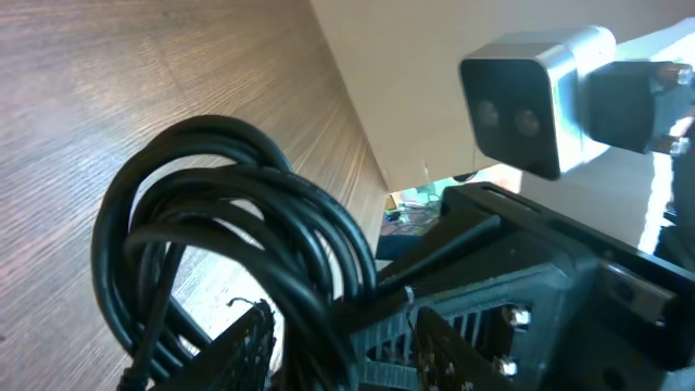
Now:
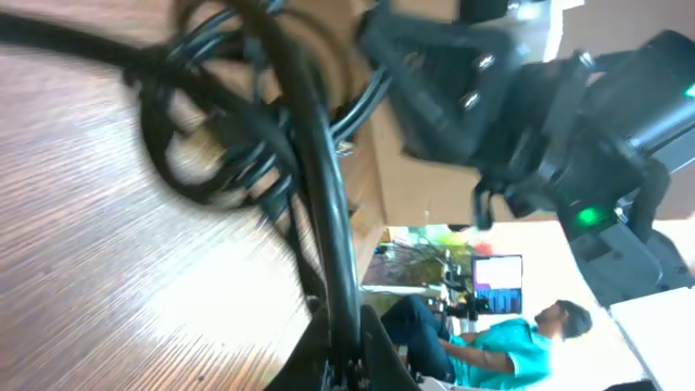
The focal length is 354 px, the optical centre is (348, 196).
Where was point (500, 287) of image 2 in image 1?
hidden
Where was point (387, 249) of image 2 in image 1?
[400, 214]
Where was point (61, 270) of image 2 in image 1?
[19, 333]
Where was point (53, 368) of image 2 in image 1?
out of view
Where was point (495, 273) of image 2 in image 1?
hidden
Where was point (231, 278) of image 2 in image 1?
[228, 289]
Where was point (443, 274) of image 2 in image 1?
hidden
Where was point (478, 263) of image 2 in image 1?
hidden
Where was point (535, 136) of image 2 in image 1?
moved
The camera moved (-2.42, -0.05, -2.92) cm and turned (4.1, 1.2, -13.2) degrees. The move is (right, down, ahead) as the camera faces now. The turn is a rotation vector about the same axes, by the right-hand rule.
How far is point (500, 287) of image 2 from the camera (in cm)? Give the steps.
Same point in image 1: hidden, so can't triangulate
Estimated depth ≈ 240.3 cm
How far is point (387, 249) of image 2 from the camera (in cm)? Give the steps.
Same point in image 1: (400, 214)
Lens distortion: small
Without the rotation = (400, 214) rotated by (-4.1, -1.2, 13.2) degrees = (384, 250)
Disparity in x = 384 − 387 = -3 px, too small to triangulate
Estimated depth ≈ 262.5 cm
